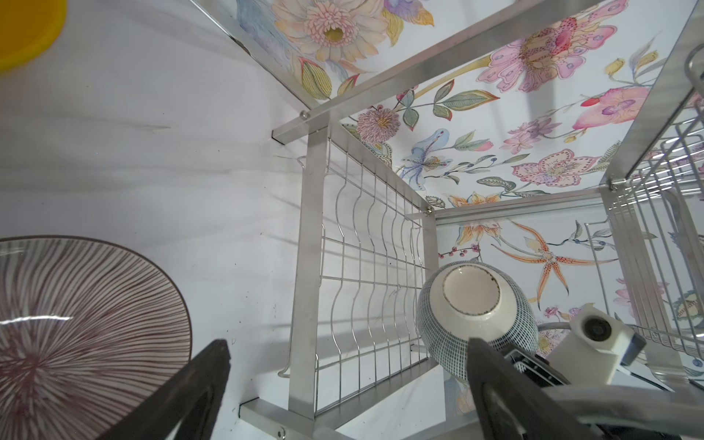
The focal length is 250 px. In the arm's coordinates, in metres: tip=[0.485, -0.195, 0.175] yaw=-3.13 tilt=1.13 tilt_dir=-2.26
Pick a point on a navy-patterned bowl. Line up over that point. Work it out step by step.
Navy-patterned bowl: at (472, 304)
Spot straight below the gripper: (170, 327)
Offset right in the picture ≈ 0.163 m
Offset up in the picture ≈ 0.013 m
Picture right, in the arm's axes = (cos(yaw), sin(yaw)) = (cos(-3.13), sin(-3.13)) = (-1.000, -0.012)
Picture up, in the arm's axes = (-sin(yaw), cos(yaw)) = (0.012, -1.000)
Move = offset right × picture right + offset up × picture up = 0.163 × (-1.000, -0.012) + 0.013 × (0.012, -1.000) = (-0.163, -0.015) m
New position = tip + move = (0.485, -0.195) + (-0.163, -0.015) = (0.322, -0.210) m
Distance to move = √((-0.163)² + (-0.015)²) = 0.164 m
Lined up to begin with (within 0.02 m)? 0.164 ≥ 0.02, so no
